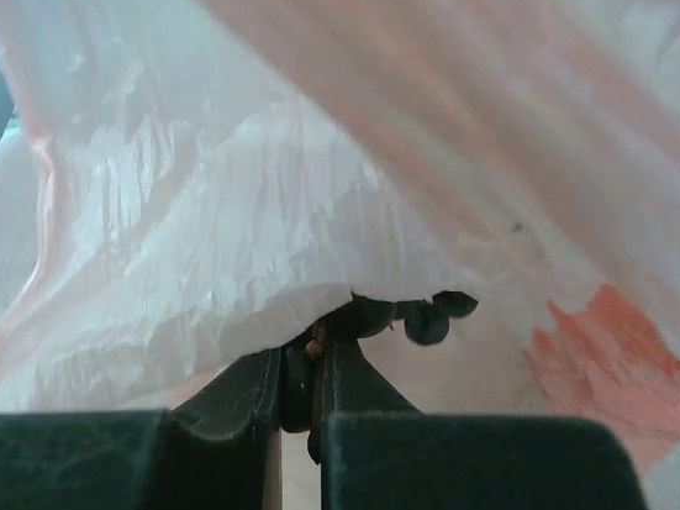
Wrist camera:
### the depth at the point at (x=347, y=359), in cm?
The depth is 10.4 cm.

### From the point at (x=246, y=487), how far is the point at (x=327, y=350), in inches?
About 1.8 in.

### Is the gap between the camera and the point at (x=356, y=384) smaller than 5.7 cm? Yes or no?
no

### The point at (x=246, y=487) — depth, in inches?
Around 2.7 in.

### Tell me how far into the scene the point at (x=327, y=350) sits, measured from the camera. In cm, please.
Its depth is about 11.2 cm.

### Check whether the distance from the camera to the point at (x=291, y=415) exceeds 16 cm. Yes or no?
no

